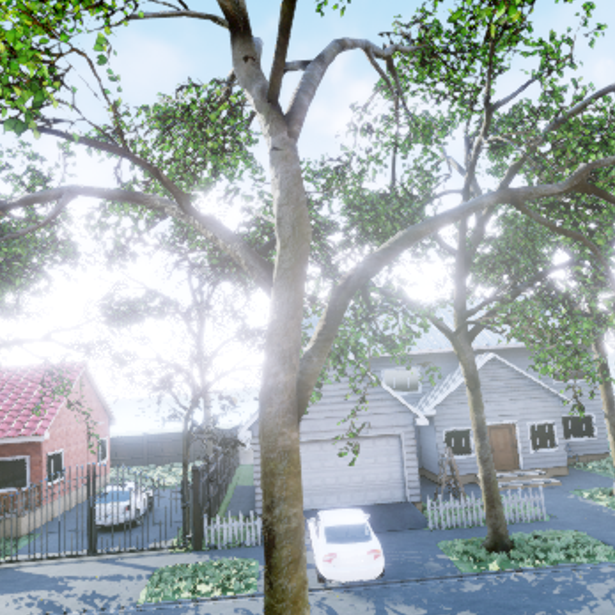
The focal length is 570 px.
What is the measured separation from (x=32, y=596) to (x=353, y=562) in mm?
8698

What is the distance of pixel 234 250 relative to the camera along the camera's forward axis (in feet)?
23.5

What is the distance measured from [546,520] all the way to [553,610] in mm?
7576

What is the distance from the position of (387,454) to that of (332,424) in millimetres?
2338

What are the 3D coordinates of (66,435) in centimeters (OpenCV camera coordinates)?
(-1136, 603, 2667)

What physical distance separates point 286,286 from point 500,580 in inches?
460

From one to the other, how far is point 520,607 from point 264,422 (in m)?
9.68

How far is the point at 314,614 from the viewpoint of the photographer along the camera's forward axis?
12865 millimetres

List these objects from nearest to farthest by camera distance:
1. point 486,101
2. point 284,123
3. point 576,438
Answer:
point 284,123
point 486,101
point 576,438

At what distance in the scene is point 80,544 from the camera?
1977 cm

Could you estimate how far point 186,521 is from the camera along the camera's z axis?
66.3ft

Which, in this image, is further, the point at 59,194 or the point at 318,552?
the point at 318,552

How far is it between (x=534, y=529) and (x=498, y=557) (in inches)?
132

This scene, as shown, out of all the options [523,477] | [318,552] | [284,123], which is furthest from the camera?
[523,477]

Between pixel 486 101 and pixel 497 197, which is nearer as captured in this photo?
pixel 497 197

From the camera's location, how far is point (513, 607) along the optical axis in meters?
12.5

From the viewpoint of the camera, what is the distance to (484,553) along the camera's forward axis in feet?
51.6

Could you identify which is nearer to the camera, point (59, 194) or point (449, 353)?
point (59, 194)

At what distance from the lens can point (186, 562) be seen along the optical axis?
56.1 ft

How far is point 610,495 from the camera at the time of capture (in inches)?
849

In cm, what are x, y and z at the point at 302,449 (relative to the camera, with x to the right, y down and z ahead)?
(-20, 524, 2091)

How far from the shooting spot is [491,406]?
26.5 m

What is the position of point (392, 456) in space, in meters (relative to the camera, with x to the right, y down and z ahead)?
(3.16, 5.54, 21.07)
